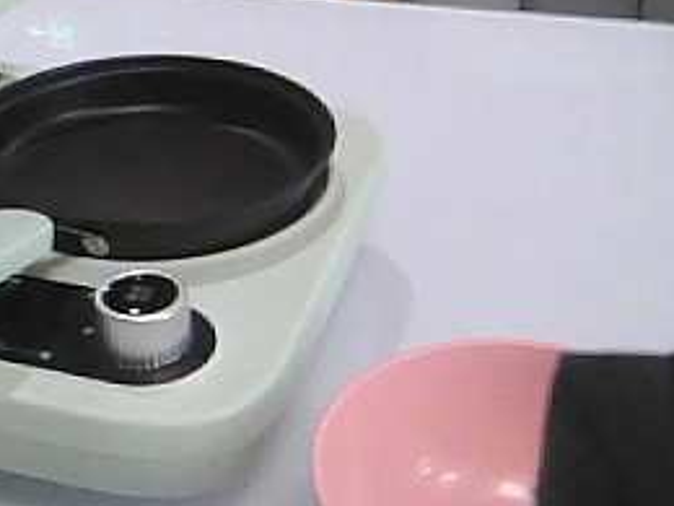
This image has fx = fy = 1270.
Report the point-to-point distance between the pink bowl at x=410, y=486 and the point at x=151, y=149. [metres] Answer in a sentence.
Answer: Measured in 3D, the distance from the pink bowl at x=410, y=486 to the point at x=151, y=149 is 0.209 m.
The point at x=9, y=240 and the point at x=151, y=149: which one is nearer to the camera? Answer in a sentence.
Answer: The nearer to the camera, of the point at x=9, y=240 and the point at x=151, y=149, is the point at x=9, y=240.
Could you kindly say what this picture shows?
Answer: The picture shows a black pan on a pale green cooker and a pink bowl nearby on a light-coloured surface.
Estimate depth: the pink bowl at x=410, y=486. [metres] Answer in a sentence.
Answer: From where the picture was taken, the pink bowl at x=410, y=486 is about 0.437 m away.
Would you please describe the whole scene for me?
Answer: A pale green cooker with a black pan on top stands on a light-coloured surface, with a control knob on its front panel. A pink bowl sits in the lower right, partly hidden by a dark shape at the edge of the view.
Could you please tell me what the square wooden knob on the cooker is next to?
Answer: The knob is actually round and silver, beside the pan.
Out of the point at x=441, y=89 and the point at x=206, y=219, which is closer in? Answer in a sentence.
Answer: When the point at x=441, y=89 and the point at x=206, y=219 are compared by distance to the camera, the closer is the point at x=206, y=219.
